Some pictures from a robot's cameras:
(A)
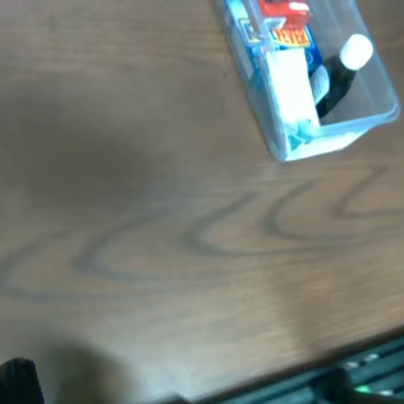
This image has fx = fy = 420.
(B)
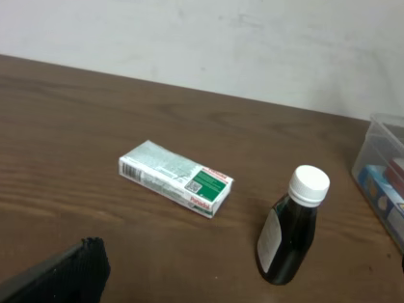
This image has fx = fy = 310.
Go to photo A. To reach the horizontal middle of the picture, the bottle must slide left.
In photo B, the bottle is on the right.
